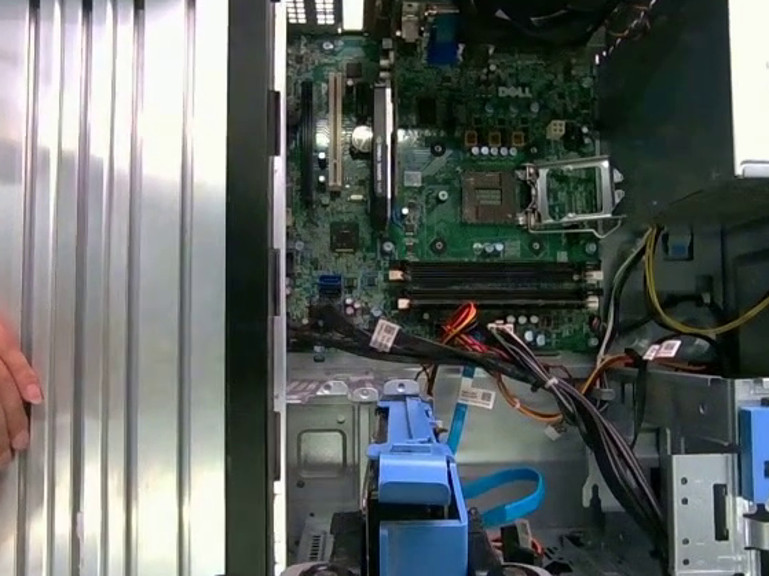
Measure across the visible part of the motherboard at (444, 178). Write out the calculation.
True span ≈ 19.8 cm
Edge pixels: (443, 321), (445, 65)
Apparent span = sqrt((445 - 443)^2 + (321 - 65)^2) = 256 px
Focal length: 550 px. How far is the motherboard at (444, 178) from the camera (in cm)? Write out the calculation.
Depth = focal length * true span / apparent span = 550 * 19.8 / 256 = 42.5 cm
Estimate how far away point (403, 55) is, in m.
0.416
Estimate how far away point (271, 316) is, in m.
0.253
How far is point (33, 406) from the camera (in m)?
0.409
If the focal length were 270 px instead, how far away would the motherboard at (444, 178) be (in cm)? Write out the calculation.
Depth = focal length * true span / apparent span = 270 * 19.8 / 256 = 20.9 cm
